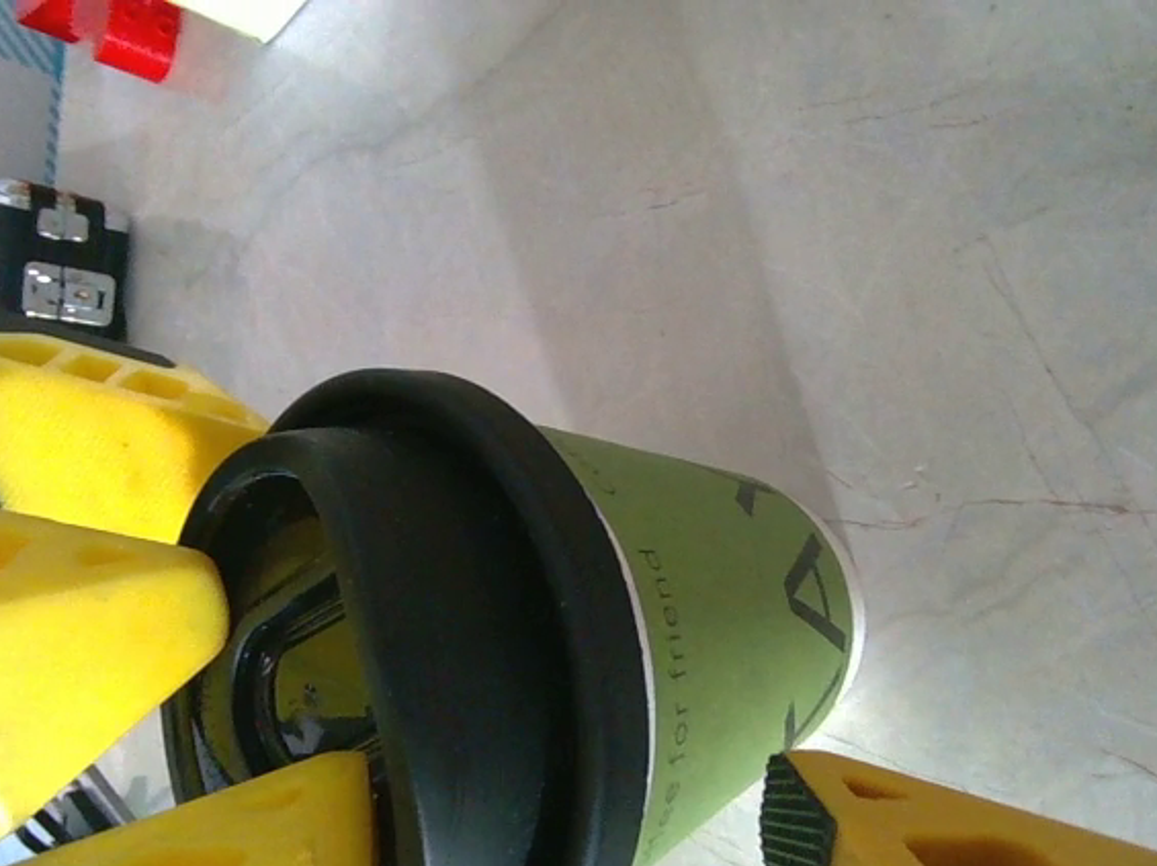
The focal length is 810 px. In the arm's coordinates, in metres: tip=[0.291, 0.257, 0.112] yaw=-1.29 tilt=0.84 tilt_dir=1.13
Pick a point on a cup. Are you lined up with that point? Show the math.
Cup: at (738, 617)
Spot straight below the gripper: (576, 797)
Error right in the picture ≈ 0.008 m
Error up in the picture ≈ 0.018 m
Picture right, in the arm's axes = (cos(yaw), sin(yaw)) = (cos(-1.29), sin(-1.29)) = (0.277, -0.961)
Picture up, in the arm's axes = (-sin(yaw), cos(yaw)) = (0.961, 0.277)
Move = error right * picture right + error up * picture up = 0.008 * (0.277, -0.961) + 0.018 * (0.961, 0.277) = (0.020, -0.003) m
Target = tip + move = (0.291, 0.257) + (0.020, -0.003) = (0.311, 0.254) m
Distance to move = sqrt(0.020^2 + (-0.003)^2) = 0.02022 m
Lined up (within 0.02 m)? 0.02022 >= 0.02, so no
